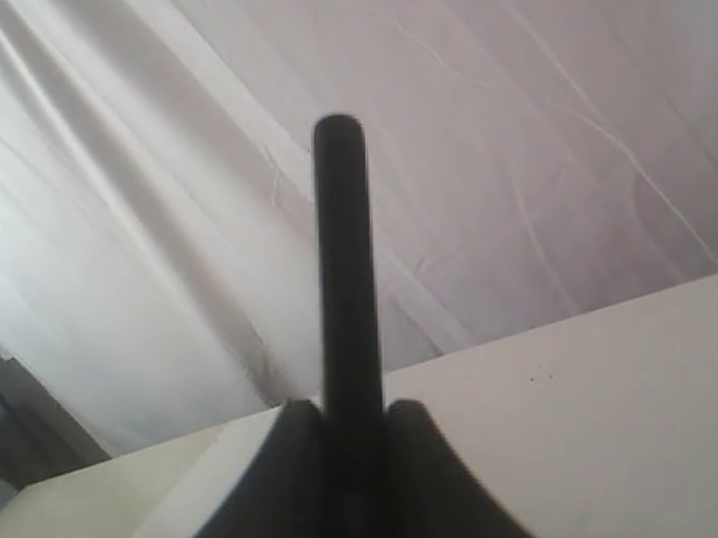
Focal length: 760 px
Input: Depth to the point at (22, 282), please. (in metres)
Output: 1.577
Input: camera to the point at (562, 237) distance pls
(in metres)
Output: 0.734
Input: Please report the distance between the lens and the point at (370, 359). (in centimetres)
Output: 11.0
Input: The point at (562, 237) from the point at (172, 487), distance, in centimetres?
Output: 68.3
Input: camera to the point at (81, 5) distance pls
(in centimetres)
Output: 92.4
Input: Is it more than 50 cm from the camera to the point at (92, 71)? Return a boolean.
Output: True
